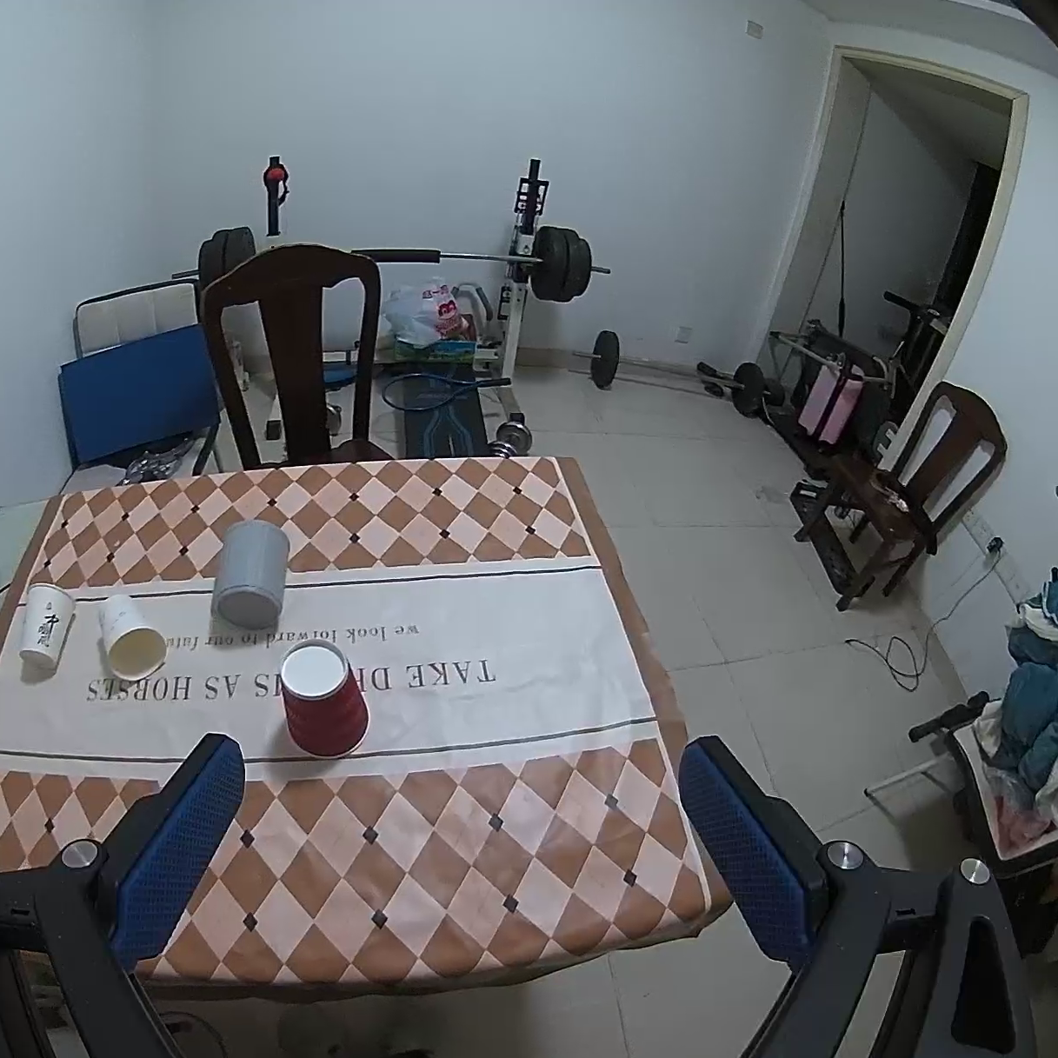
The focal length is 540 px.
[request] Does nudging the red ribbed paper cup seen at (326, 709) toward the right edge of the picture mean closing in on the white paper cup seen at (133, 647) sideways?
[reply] no
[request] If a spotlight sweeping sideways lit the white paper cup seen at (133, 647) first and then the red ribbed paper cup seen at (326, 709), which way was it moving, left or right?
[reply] right
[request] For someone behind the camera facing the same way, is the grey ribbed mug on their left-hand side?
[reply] yes
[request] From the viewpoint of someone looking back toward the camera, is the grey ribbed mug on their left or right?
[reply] right
